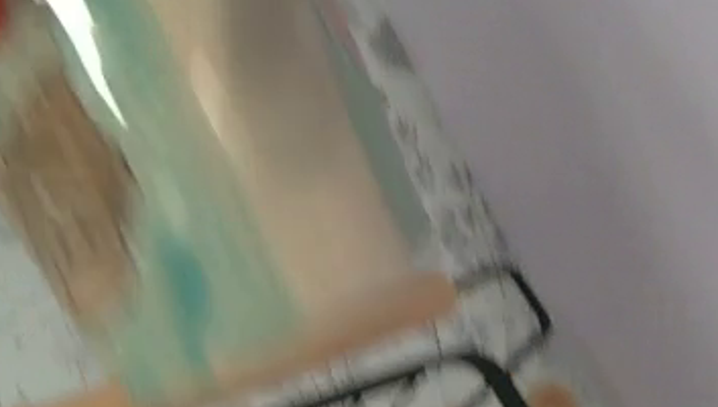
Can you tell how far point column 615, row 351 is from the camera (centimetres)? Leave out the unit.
53.0
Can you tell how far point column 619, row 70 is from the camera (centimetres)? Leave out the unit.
49.0
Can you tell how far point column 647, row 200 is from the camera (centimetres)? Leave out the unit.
48.5
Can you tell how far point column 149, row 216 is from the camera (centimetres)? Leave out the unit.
15.4
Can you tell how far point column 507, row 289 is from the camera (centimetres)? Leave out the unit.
58.5
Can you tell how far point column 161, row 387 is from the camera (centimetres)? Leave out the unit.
16.3
